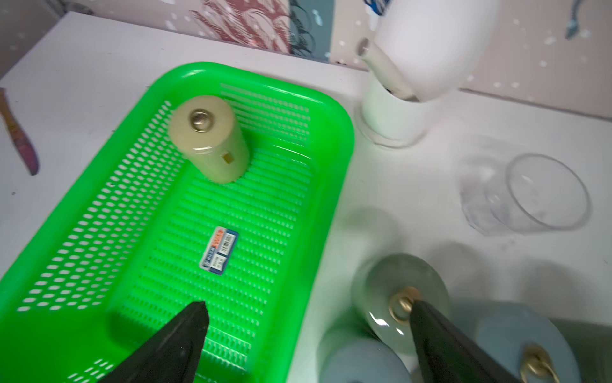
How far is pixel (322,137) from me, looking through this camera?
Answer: 0.293 m.
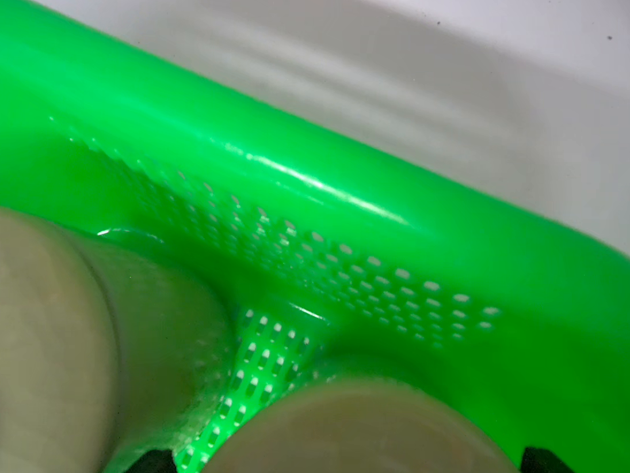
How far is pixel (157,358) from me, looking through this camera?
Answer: 0.104 m.
